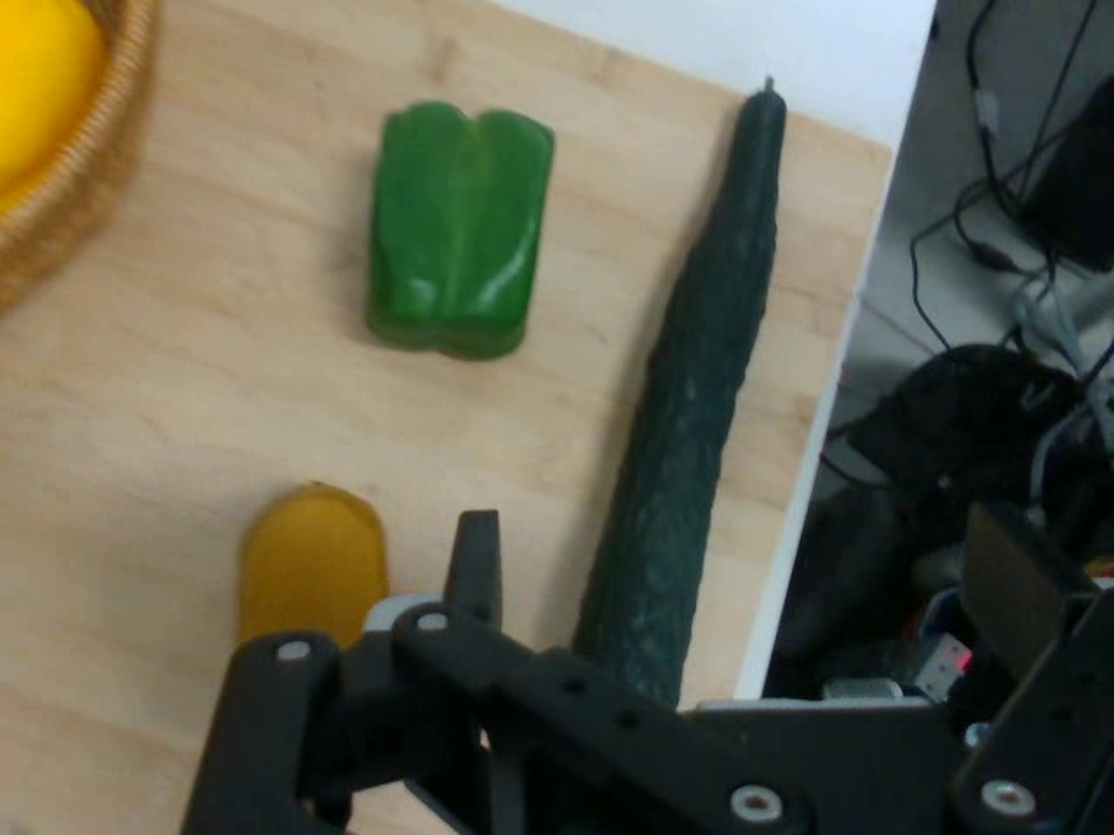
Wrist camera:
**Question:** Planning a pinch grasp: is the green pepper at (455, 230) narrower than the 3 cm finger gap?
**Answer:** no

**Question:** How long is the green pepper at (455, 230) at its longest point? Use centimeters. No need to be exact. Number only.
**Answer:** 8

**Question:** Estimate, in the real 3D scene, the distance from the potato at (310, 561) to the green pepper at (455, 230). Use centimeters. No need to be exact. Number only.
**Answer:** 12

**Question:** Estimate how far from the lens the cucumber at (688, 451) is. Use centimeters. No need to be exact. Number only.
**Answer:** 36

